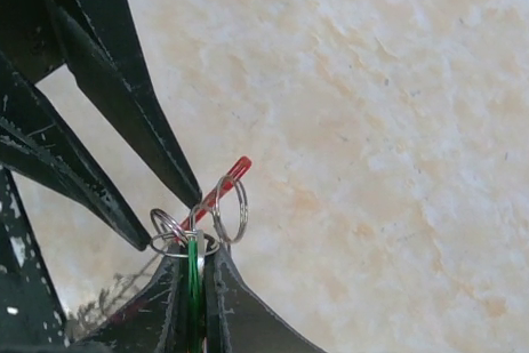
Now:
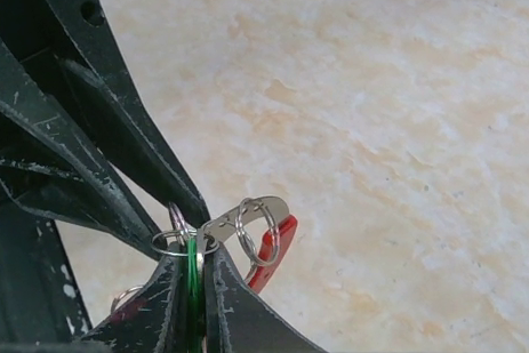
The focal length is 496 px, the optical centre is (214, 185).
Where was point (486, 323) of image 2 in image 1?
[413, 229]
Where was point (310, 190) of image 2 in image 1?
[269, 69]
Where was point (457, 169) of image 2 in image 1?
[420, 65]
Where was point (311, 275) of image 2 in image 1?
[259, 166]
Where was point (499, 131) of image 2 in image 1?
[469, 27]
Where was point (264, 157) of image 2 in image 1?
[224, 21]
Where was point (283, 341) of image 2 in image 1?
on the gripper
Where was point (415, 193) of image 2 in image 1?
[374, 87]
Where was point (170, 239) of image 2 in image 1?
moved
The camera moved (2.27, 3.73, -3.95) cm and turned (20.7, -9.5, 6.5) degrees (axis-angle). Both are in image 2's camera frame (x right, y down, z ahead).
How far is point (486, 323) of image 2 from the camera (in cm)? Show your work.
Match in image 1: (413, 229)
Lens distortion: small
With the camera's turn undone = (413, 229) rotated by (-20.7, 9.5, -6.5) degrees = (560, 404)
Parallax in y = 404 - 323 = 81 px
Pixels from centre = 404 - 185 = 219 px
Depth = (focal length * move down - pixels from centre * move ahead) / parallax = (496 * 3.73 - 219 * (-3.95)) / 81 = (1850.08 - (-865.05)) / 81 = 2715.13 / 81 = 33.5 cm
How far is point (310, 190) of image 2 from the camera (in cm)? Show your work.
Match in image 1: (269, 69)
Lens distortion: small
With the camera's turn undone = (269, 69) rotated by (-20.7, 9.5, -6.5) degrees = (350, 240)
Parallax in y = 240 - 190 = 50 px
Pixels from centre = 240 - 185 = 55 px
Depth = (focal length * move down - pixels from centre * move ahead) / parallax = (496 * 3.73 - 55 * (-3.95)) / 50 = (1850.08 - (-217.25)) / 50 = 2067.33 / 50 = 41.3 cm
